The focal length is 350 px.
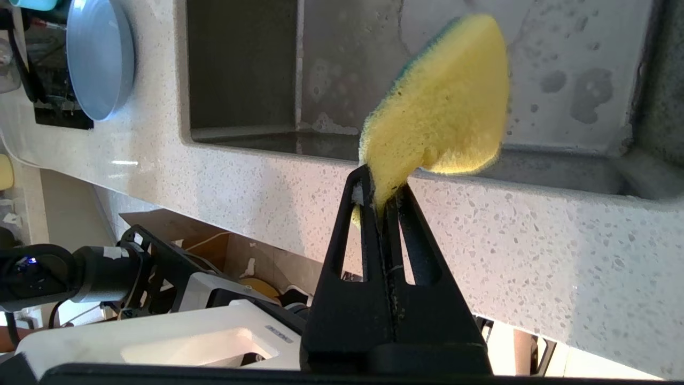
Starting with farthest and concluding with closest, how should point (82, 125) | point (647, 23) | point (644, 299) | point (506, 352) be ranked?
point (506, 352) > point (82, 125) > point (647, 23) > point (644, 299)

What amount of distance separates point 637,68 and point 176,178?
557mm

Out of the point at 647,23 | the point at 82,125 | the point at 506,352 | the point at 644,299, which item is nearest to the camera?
the point at 644,299

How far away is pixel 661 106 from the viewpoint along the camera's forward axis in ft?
0.931

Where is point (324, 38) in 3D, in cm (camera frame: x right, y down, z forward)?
(-3.3, -25.3, 56.9)

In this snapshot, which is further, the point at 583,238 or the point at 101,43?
the point at 101,43

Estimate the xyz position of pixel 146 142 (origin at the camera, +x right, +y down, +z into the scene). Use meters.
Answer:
(-0.299, -0.074, 0.515)

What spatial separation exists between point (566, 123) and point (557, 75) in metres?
0.055

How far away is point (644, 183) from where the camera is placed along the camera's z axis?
0.770 ft

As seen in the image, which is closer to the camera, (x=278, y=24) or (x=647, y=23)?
(x=647, y=23)

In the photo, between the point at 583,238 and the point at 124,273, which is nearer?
the point at 583,238

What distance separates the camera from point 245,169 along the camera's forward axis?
1.274 feet

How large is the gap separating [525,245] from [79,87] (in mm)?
687

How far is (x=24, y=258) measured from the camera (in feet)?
1.460

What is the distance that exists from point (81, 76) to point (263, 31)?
314 mm

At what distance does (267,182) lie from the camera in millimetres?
369

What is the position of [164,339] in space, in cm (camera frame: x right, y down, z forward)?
(-16.3, 13.5, 30.8)

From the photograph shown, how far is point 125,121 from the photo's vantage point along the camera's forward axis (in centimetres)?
54.2

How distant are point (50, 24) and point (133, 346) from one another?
75.6 centimetres

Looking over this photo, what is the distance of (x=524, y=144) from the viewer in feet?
1.341

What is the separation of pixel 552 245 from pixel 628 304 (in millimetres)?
51

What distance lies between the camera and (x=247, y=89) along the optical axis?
1.766 feet

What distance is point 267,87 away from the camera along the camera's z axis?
0.570m
